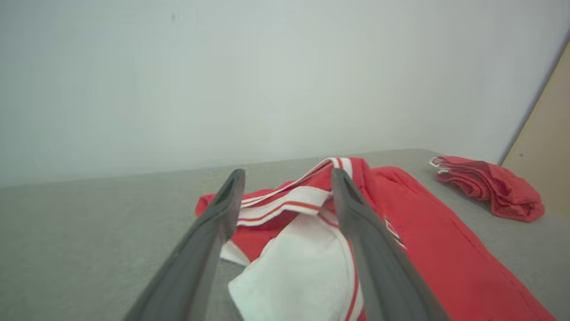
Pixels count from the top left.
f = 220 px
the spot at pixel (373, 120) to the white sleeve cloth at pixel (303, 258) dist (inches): 23
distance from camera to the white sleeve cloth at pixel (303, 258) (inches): 7
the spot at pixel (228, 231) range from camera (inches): 3
